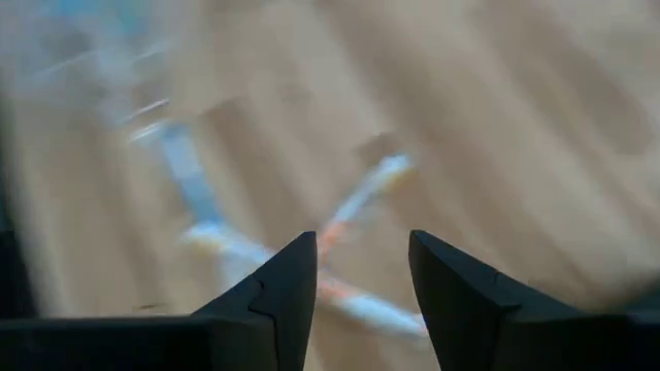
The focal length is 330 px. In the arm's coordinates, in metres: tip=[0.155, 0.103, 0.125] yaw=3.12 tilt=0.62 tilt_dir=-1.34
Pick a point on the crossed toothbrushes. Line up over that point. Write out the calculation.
Crossed toothbrushes: pixel (356, 202)
Where the gripper would land: (383, 255)
Gap right in the picture ≈ -0.021 m
Gap up in the picture ≈ 0.040 m
Picture right, in the arm's axes = (cos(yaw), sin(yaw)) = (cos(3.12), sin(3.12)) = (-1.000, 0.022)
Picture up, in the arm's axes = (-sin(yaw), cos(yaw)) = (-0.022, -1.000)
Move = gap right · picture right + gap up · picture up = -0.021 · (-1.000, 0.022) + 0.040 · (-0.022, -1.000) = (0.020, -0.040) m
Goal = tip + move = (0.155, 0.103) + (0.020, -0.040) = (0.175, 0.063) m
Distance to move = √(0.020² + (-0.040)²) = 0.045 m
Lined up before moving (within 0.02 m)? 0.045 ≥ 0.02, so no
